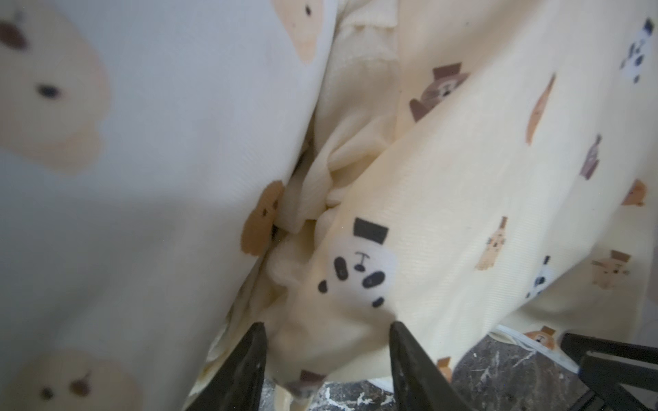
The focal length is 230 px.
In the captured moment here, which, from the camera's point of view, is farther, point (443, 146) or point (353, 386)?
point (353, 386)

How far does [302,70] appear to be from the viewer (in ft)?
0.296

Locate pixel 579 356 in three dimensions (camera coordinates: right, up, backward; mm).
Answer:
(216, -121, -196)

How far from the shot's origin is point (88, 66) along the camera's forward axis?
5.0cm

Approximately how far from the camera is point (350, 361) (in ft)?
0.322

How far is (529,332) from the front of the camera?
0.209m

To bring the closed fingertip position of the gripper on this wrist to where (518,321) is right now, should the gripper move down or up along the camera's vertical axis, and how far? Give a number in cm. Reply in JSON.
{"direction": "down", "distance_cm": 4.7}

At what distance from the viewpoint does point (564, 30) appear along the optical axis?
86 millimetres

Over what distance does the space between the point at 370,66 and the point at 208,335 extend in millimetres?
122

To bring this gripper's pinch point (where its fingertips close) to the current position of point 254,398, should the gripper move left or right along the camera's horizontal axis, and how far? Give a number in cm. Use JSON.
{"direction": "left", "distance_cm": 2.6}

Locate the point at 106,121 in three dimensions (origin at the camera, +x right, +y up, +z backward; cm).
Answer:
(-5.1, 1.8, -5.3)

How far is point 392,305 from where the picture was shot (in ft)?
0.301

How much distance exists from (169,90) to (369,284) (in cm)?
8.4

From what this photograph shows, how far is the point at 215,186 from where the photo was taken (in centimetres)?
7.4

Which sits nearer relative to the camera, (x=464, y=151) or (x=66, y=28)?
(x=66, y=28)

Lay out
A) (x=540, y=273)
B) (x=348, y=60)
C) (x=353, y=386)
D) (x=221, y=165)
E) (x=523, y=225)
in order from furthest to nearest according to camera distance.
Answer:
(x=353, y=386) → (x=540, y=273) → (x=523, y=225) → (x=348, y=60) → (x=221, y=165)

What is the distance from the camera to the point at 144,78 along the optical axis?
0.178ft

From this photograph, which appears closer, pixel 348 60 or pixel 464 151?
pixel 464 151

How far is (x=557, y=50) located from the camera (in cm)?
8.8

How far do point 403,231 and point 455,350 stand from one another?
0.314 ft

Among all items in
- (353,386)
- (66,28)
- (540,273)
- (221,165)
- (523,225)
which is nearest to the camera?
(66,28)

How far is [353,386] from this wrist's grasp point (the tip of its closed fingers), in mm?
124

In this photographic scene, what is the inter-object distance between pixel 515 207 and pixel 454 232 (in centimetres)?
4.8

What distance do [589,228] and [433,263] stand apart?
0.555 ft

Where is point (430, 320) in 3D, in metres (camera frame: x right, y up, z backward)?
(0.048, -0.050, -0.106)

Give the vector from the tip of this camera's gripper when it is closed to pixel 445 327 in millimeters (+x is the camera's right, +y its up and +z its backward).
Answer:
(61, -9, -23)
